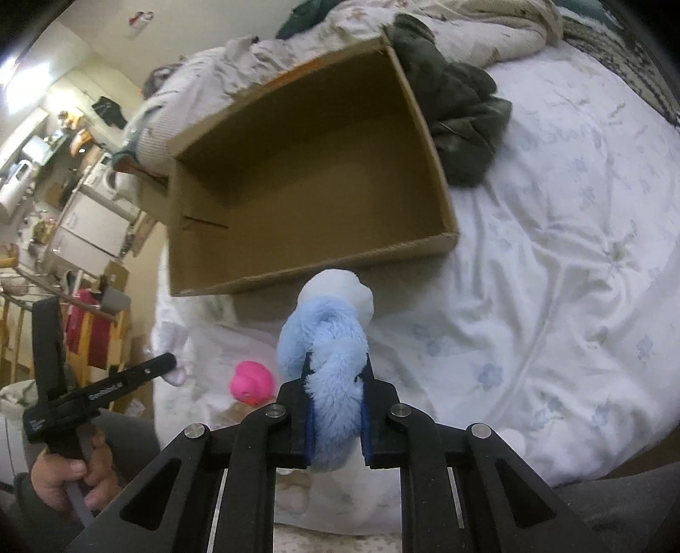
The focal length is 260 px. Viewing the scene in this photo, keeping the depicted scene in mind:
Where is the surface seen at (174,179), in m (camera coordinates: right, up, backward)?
(-0.203, 0.143, -0.254)

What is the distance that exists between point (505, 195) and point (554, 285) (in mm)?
111

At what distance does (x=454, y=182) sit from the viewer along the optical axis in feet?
0.83

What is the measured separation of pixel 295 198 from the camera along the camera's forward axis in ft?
0.98

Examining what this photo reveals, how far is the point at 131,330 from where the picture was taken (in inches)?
53.57

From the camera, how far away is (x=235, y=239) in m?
0.34

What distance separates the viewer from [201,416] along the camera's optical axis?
10.87 inches

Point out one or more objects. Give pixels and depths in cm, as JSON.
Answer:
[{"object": "white floral duvet", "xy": [552, 255], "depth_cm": 17.8}, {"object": "dark green garment", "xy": [459, 114], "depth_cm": 21.2}]

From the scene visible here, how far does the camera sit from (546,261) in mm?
181

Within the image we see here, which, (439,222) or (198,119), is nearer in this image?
(439,222)

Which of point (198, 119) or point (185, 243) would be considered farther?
point (198, 119)

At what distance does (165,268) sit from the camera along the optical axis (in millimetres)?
442

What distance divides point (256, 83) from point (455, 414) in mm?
588

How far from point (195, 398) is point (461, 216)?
15.36 inches

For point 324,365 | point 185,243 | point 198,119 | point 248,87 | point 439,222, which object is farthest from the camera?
point 198,119

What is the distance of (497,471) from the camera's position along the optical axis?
0.05 meters

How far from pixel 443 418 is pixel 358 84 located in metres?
0.31

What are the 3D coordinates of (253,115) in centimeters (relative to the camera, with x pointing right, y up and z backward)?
(-9.0, 19.2, -22.1)
